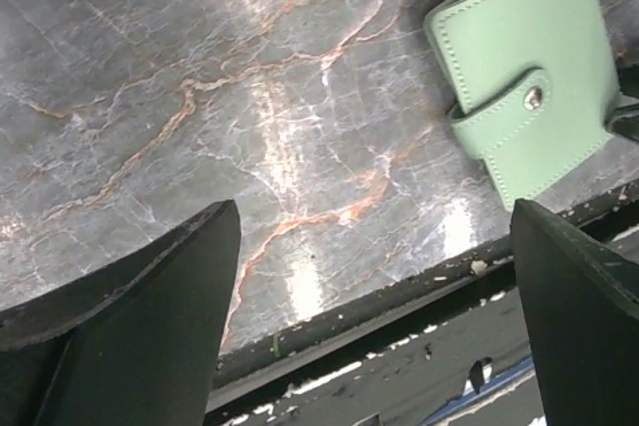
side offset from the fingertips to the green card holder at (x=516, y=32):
5cm right
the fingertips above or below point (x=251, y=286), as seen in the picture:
above
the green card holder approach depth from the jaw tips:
9cm
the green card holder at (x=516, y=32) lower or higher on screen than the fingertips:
higher
